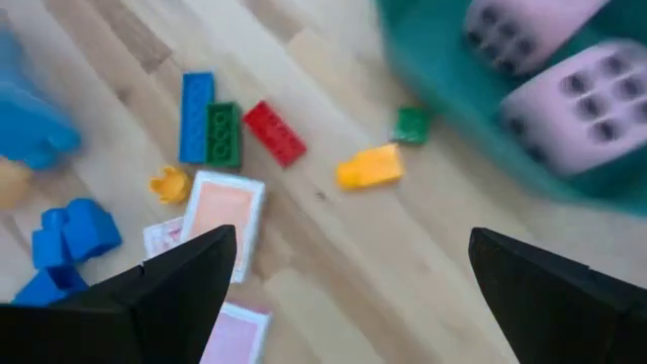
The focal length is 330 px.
Which direction, right or left, must x grow across the image so that the green block at <410, 123> gets a smaller x than the red block at <273, 131>?
left
Which side of the green block at <410, 123>, left or right in the image, would need padding to protect it from a sideways knock against the red block at <273, 131>?
left
